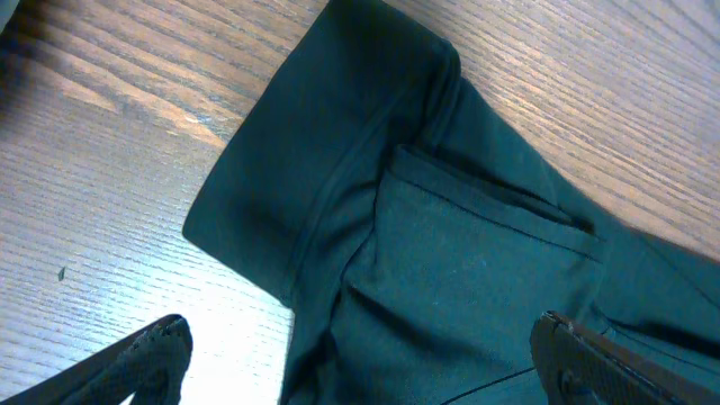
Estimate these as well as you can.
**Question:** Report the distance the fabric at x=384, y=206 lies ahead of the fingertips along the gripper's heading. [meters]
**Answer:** Approximately 0.13 meters.

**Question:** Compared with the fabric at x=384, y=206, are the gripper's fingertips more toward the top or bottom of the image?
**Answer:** Bottom.

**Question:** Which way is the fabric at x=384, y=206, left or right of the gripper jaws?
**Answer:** right

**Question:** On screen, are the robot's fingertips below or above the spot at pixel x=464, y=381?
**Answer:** Above.

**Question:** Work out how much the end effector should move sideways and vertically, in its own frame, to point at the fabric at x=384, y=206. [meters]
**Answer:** 0.01 meters to the right, 0.03 meters down.

